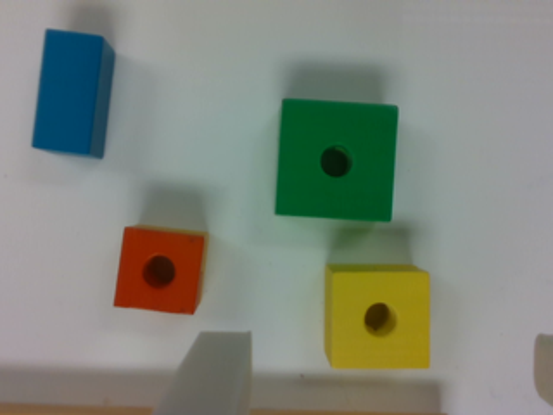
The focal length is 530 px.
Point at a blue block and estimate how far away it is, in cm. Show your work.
Pixel: (78, 59)
Endpoints: (67, 151), (81, 33)
Apparent span = √((81 - 67)² + (151 - 33)²) = 119 px
Physical span ≈ 5.8 cm
Depth = focal length × physical span / apparent span = 530 × 5.8 / 119 = 25.8 cm
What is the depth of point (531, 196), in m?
0.298
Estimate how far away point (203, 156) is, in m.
0.290
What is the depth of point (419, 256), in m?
0.295
